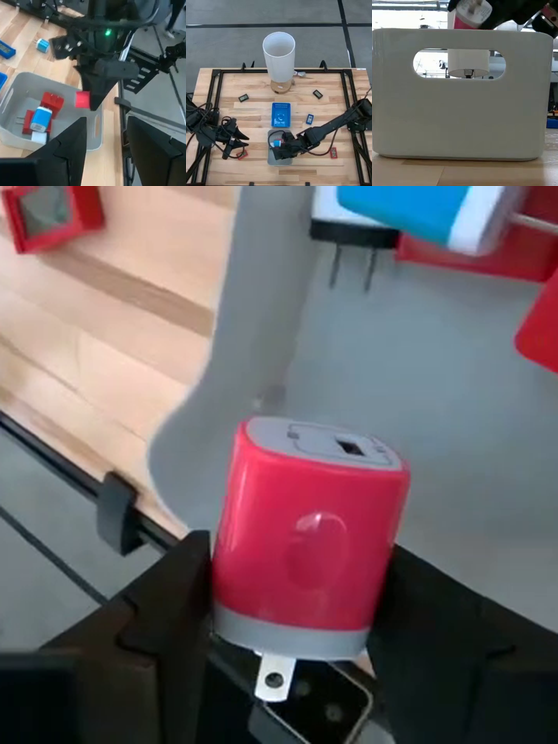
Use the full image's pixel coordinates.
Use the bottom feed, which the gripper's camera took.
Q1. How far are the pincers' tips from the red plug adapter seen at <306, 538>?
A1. About 3.0 centimetres

